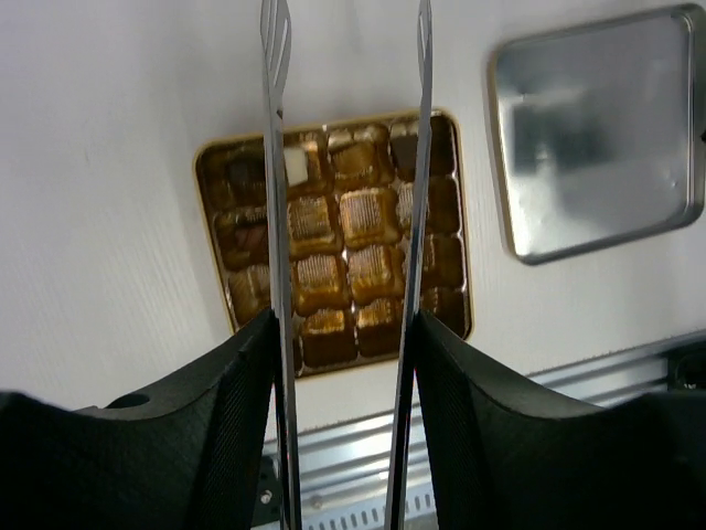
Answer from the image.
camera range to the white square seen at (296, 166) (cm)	31.0
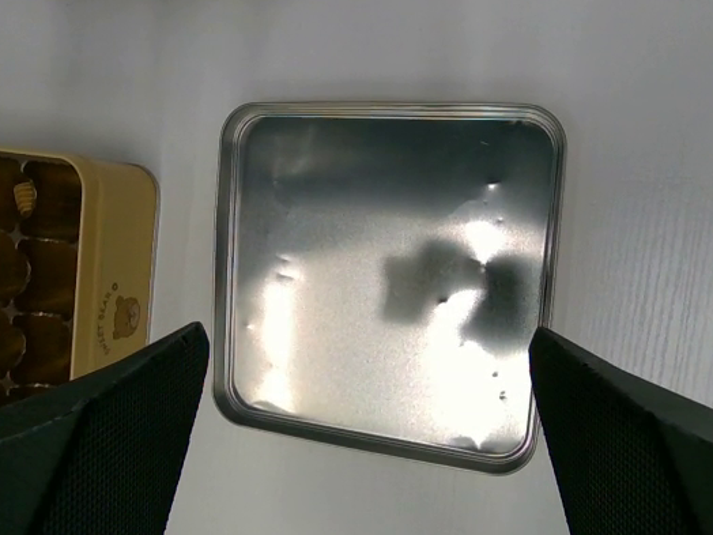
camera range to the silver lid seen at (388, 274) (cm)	29.0
